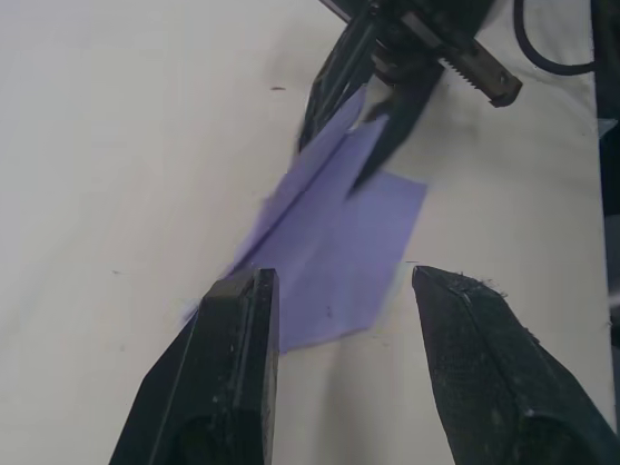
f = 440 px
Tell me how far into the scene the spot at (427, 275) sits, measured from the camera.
Its depth is about 9.3 centimetres.
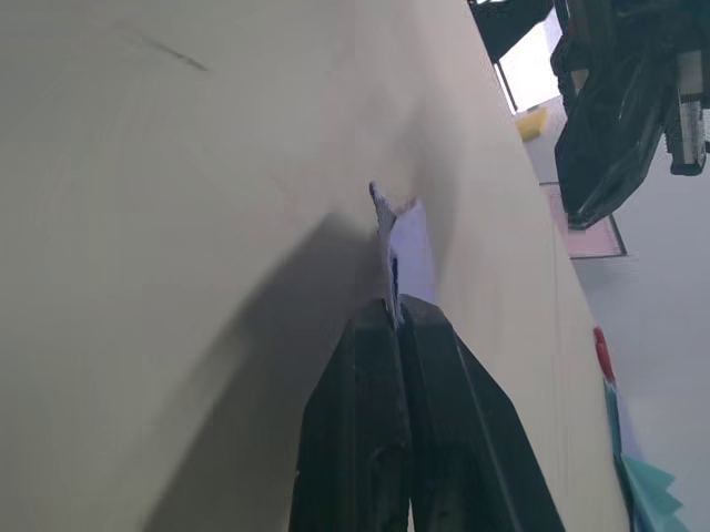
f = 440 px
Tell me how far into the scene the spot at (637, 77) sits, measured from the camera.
Its depth is about 14.6 centimetres.
